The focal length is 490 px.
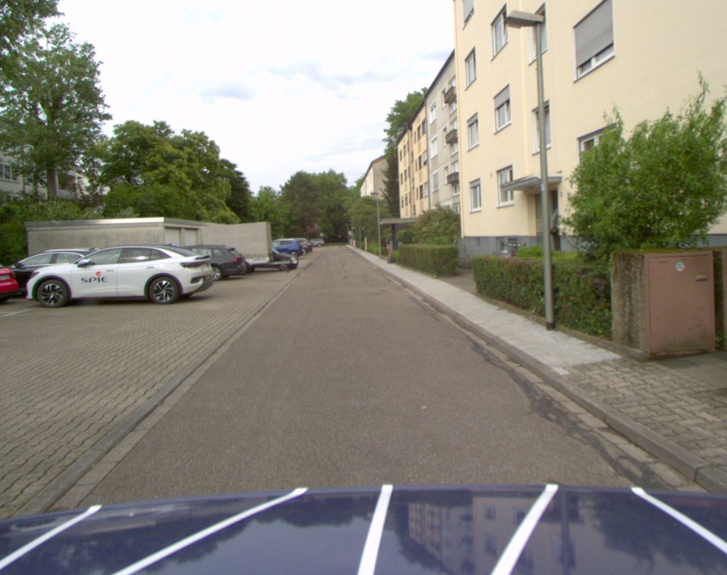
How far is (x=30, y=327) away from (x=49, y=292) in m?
2.11

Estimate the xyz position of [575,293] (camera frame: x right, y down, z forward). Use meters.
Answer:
(2.75, 0.07, 6.17)

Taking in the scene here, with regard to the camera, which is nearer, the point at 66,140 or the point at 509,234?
the point at 509,234

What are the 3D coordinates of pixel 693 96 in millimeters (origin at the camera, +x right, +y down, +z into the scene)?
(5512, -3167, 7553)

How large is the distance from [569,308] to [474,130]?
16.7 m

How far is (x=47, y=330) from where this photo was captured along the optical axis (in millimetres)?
10710

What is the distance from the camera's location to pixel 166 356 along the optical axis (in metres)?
7.69

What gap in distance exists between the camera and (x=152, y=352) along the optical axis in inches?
317

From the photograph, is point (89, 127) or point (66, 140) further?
point (89, 127)

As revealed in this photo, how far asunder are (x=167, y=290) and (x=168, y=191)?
91.8 ft

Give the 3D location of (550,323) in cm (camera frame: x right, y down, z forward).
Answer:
(269, 50, 688)

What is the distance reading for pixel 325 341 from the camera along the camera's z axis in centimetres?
792

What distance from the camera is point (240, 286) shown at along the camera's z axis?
1844cm

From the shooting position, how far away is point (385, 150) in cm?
6771

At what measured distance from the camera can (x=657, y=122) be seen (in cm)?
852

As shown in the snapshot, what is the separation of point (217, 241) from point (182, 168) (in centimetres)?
2560

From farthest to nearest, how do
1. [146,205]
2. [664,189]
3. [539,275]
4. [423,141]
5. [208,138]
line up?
[208,138] > [423,141] > [146,205] > [539,275] > [664,189]

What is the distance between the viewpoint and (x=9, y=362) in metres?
8.12

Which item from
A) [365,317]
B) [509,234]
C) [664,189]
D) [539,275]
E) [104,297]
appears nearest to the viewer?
[664,189]

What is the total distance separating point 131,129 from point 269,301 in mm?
42899

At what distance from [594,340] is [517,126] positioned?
11421 millimetres

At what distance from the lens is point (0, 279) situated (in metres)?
13.7

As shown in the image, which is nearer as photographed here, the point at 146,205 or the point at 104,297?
the point at 104,297
